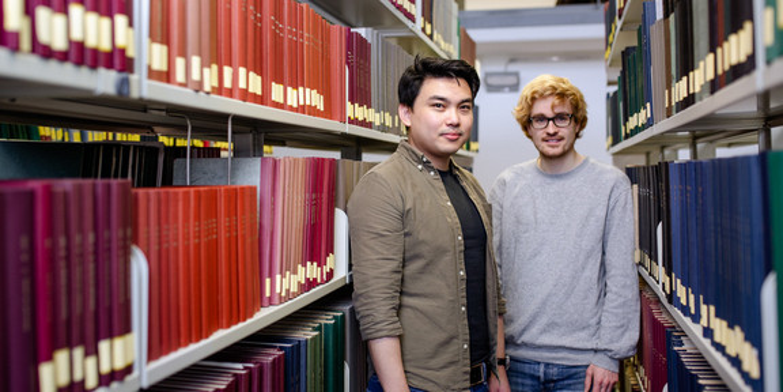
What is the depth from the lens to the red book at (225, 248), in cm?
110.9
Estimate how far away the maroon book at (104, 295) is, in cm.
80.3
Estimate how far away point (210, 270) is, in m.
1.069
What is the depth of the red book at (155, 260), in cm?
91.7
